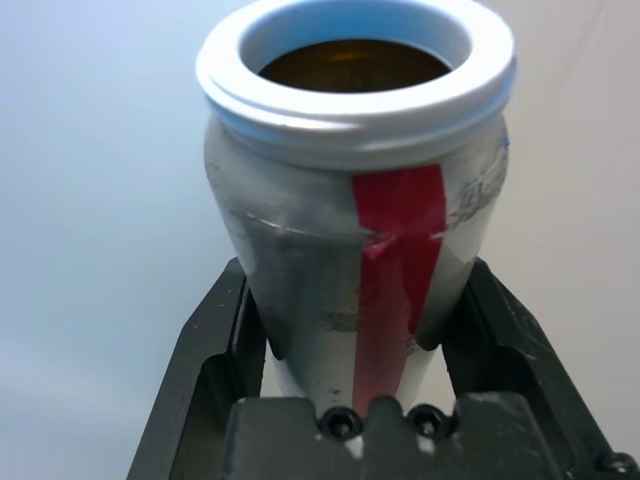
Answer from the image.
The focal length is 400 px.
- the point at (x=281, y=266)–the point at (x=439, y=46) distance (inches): 1.9
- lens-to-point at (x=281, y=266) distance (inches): 2.7
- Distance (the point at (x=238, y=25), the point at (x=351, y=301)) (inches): 2.1
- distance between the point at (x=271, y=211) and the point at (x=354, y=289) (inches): 0.8
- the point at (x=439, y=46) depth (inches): 2.8
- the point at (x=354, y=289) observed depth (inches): 2.7
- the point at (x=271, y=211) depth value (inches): 2.4
